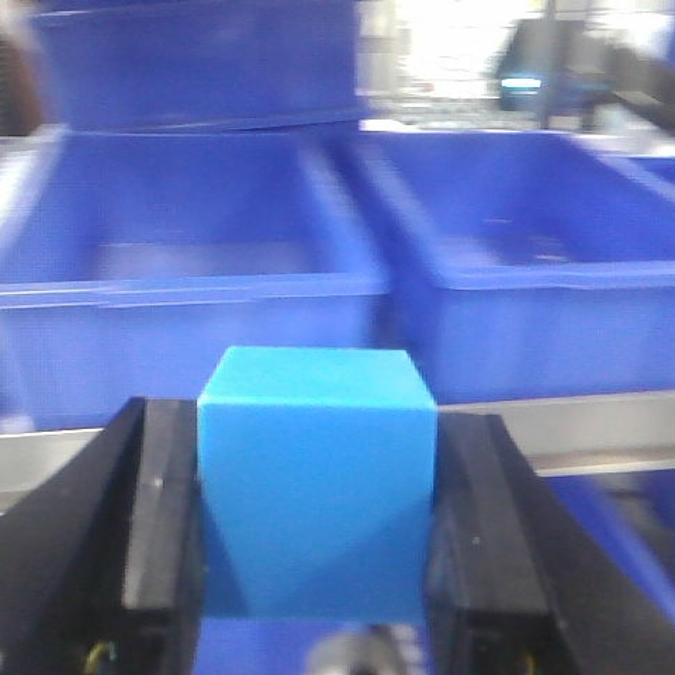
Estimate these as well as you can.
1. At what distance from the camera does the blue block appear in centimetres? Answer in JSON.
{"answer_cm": 10.2}
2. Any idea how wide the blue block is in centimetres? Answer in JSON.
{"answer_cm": 3.4}
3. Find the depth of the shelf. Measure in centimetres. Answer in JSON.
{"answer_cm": 71.5}
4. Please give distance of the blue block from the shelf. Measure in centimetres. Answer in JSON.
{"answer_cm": 70.4}
